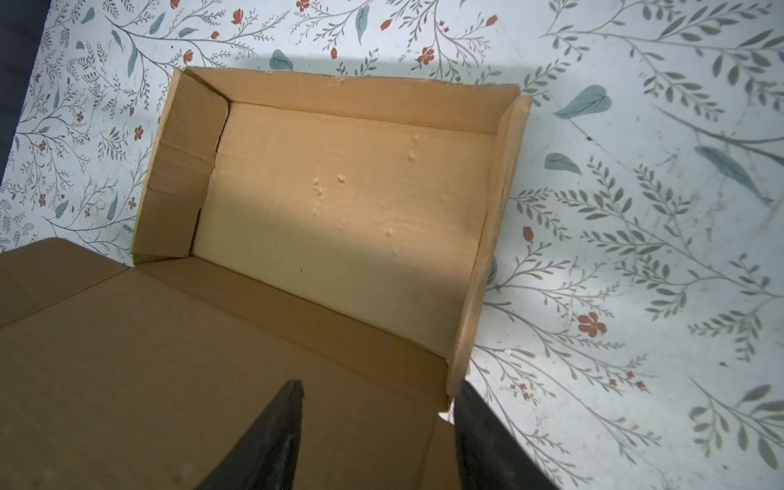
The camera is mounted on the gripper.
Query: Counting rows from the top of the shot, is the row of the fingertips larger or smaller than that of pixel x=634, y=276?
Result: Larger
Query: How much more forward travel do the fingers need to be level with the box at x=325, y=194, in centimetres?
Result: Around 16.6 centimetres
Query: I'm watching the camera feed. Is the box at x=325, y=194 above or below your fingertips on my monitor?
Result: Above
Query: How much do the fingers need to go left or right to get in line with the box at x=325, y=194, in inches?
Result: Left 1.7 inches
